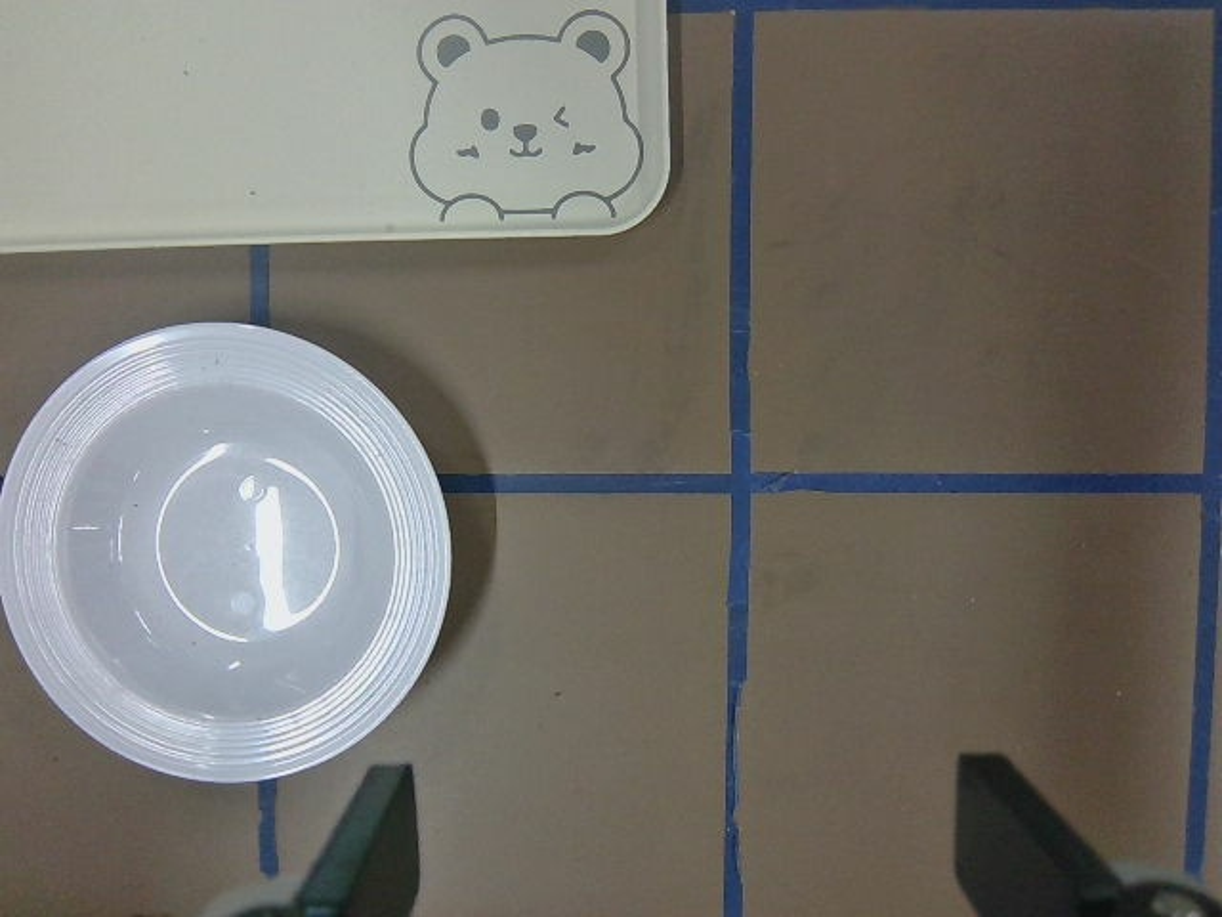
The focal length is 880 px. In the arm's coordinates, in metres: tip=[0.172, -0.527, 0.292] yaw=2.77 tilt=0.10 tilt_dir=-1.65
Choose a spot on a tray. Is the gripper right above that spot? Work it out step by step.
Tray: at (167, 123)
Spot straight below the gripper: (659, 576)
Offset right in the image: about -0.242 m
Offset up in the image: about 0.232 m
Image right, in the arm's axes = (cos(yaw), sin(yaw)) = (cos(2.77), sin(2.77)) = (-0.932, 0.363)
Image up, in the arm's axes = (-sin(yaw), cos(yaw)) = (-0.363, -0.932)
Move = offset right * image right + offset up * image up = -0.242 * (-0.932, 0.363) + 0.232 * (-0.363, -0.932) = (0.141, -0.304) m
Target = tip + move = (0.172, -0.527) + (0.141, -0.304) = (0.313, -0.831) m
Length of the move = sqrt(0.141^2 + (-0.304)^2) = 0.335 m
Lined up (within 0.02 m)? 0.335 >= 0.02, so no
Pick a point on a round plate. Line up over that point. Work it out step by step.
Round plate: at (226, 535)
Spot straight below the gripper: (659, 576)
Offset right in the image: about -0.219 m
Offset up in the image: about 0.025 m
Image right, in the arm's axes = (cos(yaw), sin(yaw)) = (cos(2.77), sin(2.77)) = (-0.932, 0.363)
Image up, in the arm's axes = (-sin(yaw), cos(yaw)) = (-0.363, -0.932)
Move = offset right * image right + offset up * image up = -0.219 * (-0.932, 0.363) + 0.025 * (-0.363, -0.932) = (0.195, -0.103) m
Target = tip + move = (0.172, -0.527) + (0.195, -0.103) = (0.367, -0.630) m
Length of the move = sqrt(0.195^2 + (-0.103)^2) = 0.221 m
Lined up before moving (within 0.02 m)? 0.221 >= 0.02, so no
